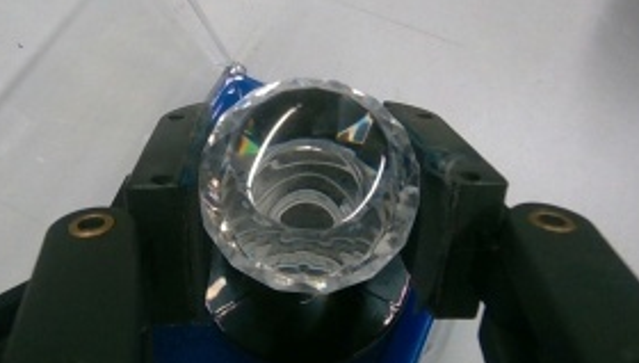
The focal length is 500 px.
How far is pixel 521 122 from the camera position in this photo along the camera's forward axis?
0.559 ft

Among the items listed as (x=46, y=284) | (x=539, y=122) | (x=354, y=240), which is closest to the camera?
(x=46, y=284)

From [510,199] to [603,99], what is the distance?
2.06 inches

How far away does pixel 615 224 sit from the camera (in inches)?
6.24

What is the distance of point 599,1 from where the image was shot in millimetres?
192

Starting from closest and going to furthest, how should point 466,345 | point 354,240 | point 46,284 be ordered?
1. point 46,284
2. point 354,240
3. point 466,345

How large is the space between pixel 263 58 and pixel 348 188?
3.52 inches

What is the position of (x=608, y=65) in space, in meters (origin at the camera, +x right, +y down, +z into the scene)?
(0.100, -0.041, 0.181)

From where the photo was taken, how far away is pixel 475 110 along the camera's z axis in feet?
0.561

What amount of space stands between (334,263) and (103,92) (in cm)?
11.7

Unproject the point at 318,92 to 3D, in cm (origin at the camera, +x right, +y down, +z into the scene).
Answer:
(0.0, -1.8, 10.3)

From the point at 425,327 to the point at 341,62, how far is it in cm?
9.4

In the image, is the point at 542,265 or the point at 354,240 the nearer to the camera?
the point at 542,265

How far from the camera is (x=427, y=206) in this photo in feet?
0.303

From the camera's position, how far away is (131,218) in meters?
0.076

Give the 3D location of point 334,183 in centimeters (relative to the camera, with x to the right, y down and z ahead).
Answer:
(0.3, 0.0, 10.1)

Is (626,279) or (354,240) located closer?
(626,279)

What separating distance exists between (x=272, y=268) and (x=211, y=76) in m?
0.101

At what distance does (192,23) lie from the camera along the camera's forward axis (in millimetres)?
178

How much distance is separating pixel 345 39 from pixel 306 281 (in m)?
0.115

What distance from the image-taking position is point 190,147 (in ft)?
0.301

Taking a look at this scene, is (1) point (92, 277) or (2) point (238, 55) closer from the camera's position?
(1) point (92, 277)

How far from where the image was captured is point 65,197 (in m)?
0.150
